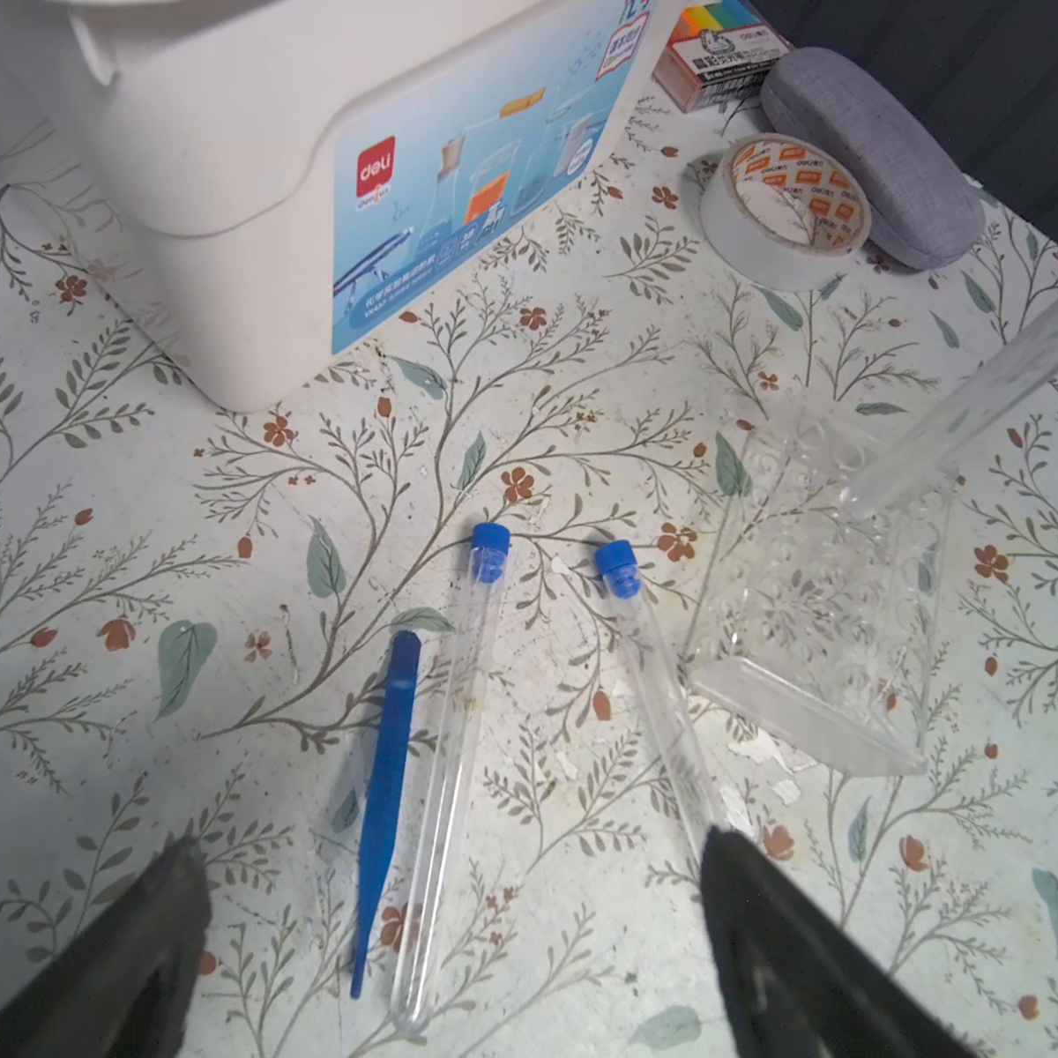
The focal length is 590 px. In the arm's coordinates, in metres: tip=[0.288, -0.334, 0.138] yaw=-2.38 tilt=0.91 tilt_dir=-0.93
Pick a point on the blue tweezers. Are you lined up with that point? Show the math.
Blue tweezers: at (385, 787)
Spot straight below the gripper: (398, 850)
Error right in the image ≈ -0.006 m
Error up in the image ≈ 0.018 m
Image right, in the arm's axes = (cos(yaw), sin(yaw)) = (cos(-2.38), sin(-2.38)) = (-0.724, -0.690)
Image up, in the arm's axes = (-sin(yaw), cos(yaw)) = (0.690, -0.724)
Move = error right · image right + error up · image up = -0.006 · (-0.724, -0.690) + 0.018 · (0.690, -0.724) = (0.017, -0.009) m
New position = tip + move = (0.288, -0.334) + (0.017, -0.009) = (0.305, -0.343) m
Distance to move = √(0.017² + (-0.009)²) = 0.019 m
Lined up (within 0.02 m)? 0.019 < 0.02, so yes
